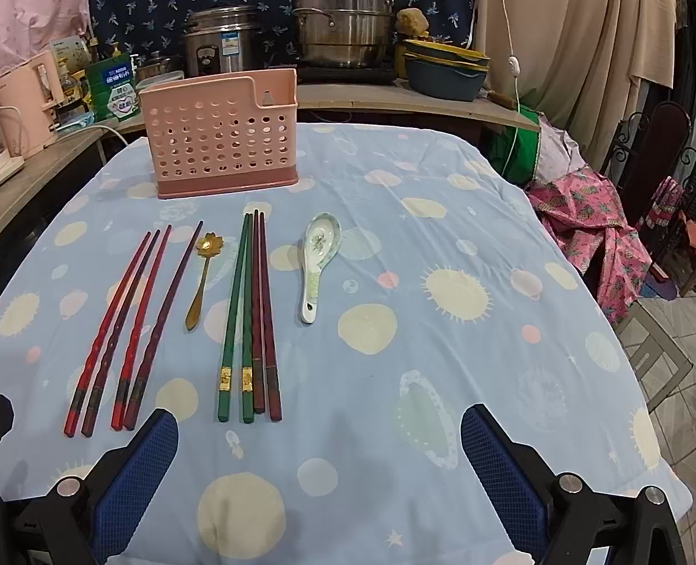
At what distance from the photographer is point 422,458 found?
0.636 ft

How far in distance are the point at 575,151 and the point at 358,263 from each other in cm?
105.4

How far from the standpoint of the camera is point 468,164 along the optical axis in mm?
528

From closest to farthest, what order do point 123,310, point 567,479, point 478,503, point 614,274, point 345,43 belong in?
1. point 567,479
2. point 478,503
3. point 123,310
4. point 614,274
5. point 345,43

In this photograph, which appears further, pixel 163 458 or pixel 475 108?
pixel 475 108

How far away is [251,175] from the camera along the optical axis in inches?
16.10

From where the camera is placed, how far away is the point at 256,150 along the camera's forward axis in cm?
38.9

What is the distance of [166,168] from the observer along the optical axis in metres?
0.374

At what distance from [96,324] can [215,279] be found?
0.119 meters

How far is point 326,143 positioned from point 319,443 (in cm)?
47.4

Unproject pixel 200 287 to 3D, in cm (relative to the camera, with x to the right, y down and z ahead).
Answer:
(-12.9, 0.3, 28.7)

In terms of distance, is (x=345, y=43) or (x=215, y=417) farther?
(x=345, y=43)

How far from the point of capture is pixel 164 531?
14.3cm

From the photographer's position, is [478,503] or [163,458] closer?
[163,458]

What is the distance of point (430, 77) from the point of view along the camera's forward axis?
0.765m

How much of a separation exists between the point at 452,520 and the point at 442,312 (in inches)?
6.49

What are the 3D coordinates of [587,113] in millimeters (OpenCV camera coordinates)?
(914, -660, 976)

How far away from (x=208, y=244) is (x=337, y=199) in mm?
157

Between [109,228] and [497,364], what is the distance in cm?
43.7

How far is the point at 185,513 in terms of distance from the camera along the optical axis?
153 mm

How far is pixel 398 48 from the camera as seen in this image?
92.0 cm

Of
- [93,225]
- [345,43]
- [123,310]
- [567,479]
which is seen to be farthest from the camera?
[345,43]

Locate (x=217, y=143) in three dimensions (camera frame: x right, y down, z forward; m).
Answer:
(-0.149, -0.167, 0.368)
